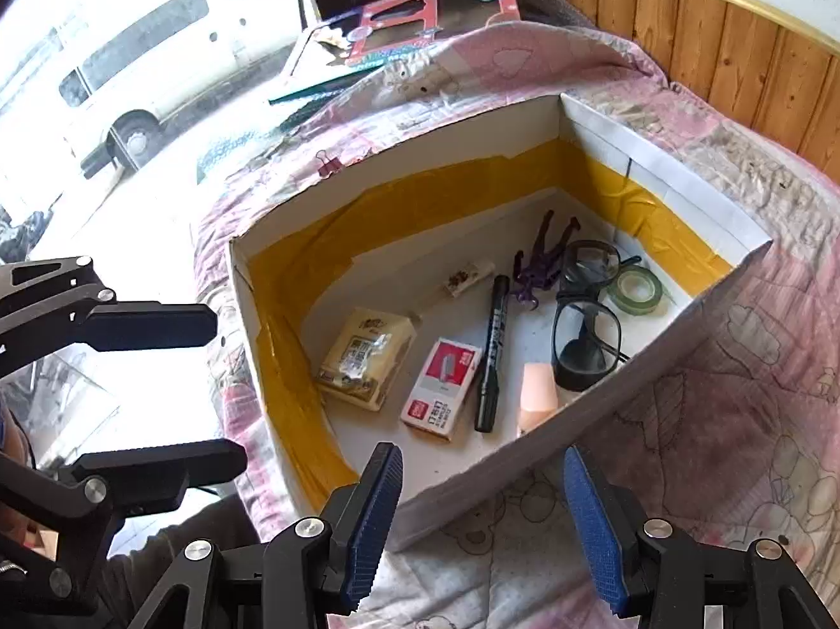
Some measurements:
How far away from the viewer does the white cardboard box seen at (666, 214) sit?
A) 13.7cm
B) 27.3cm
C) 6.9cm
B

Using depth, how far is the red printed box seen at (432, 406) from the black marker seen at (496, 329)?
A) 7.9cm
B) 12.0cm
A

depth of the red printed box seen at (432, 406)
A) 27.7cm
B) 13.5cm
A

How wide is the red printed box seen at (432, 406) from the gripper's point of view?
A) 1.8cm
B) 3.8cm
B

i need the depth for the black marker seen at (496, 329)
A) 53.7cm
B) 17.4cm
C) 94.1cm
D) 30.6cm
D

